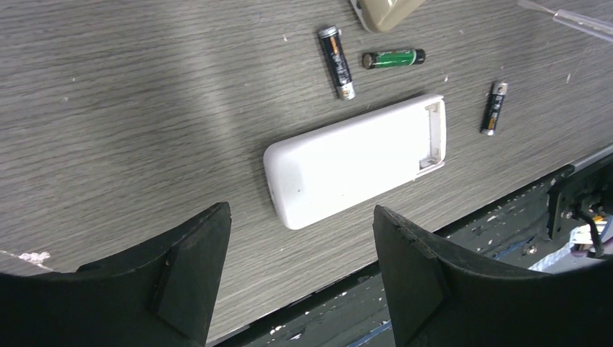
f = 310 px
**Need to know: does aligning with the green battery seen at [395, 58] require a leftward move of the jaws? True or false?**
false

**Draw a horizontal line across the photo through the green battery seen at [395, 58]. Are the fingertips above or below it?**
below

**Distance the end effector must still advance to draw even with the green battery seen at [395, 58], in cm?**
10 centimetres

